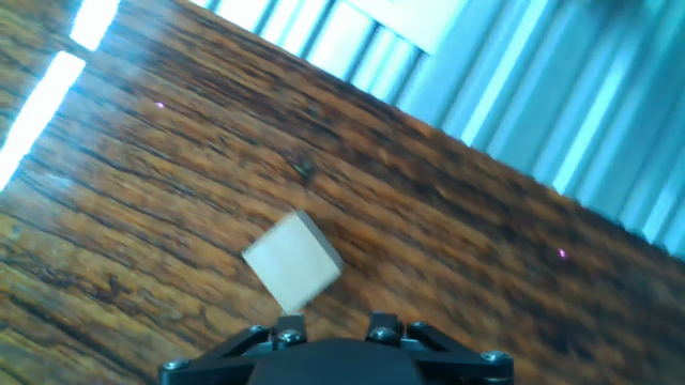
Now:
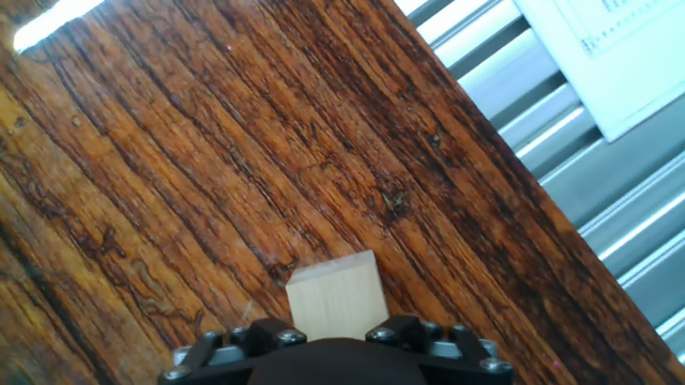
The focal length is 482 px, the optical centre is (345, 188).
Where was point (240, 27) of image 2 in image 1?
[137, 92]
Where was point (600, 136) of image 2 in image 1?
[423, 52]
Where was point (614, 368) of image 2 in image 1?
[512, 213]
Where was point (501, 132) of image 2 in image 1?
[354, 82]
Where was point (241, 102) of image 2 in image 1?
[162, 144]
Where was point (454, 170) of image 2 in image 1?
[335, 125]
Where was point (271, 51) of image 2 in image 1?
[166, 99]
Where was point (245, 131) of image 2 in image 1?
[175, 164]
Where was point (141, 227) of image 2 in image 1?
[133, 265]
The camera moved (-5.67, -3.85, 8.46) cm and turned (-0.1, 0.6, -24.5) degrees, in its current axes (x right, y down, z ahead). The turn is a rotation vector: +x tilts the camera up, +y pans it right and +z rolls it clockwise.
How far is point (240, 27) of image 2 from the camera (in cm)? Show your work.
Same point in image 1: (137, 92)
Lens distortion: small
Corrected for the turn = (137, 92) rotated by (0.1, -0.6, 24.5) degrees = (190, 12)
Shift in x = 190 - 240 = -50 px
Pixels from centre = 190 - 345 = -155 px
Depth = (focal length * move right - pixels from centre * move ahead) / shift = (482 * (-5.67) - (-155) * 8.46) / (-50) = (-2732.94 - (-1311.3)) / (-50) = -1421.64 / (-50) = 28.4 cm
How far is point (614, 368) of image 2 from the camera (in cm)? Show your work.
Same point in image 1: (512, 213)
Lens distortion: small
Corrected for the turn = (512, 213) rotated by (0.1, -0.6, 24.5) degrees = (481, 278)
Shift in x = 481 - 614 = -133 px
Pixels from centre = 481 - 345 = 136 px
Depth = (focal length * move right - pixels from centre * move ahead) / shift = (482 * (-5.67) - 136 * 8.46) / (-133) = (-2732.94 - 1150.56) / (-133) = -3883.5 / (-133) = 29.2 cm
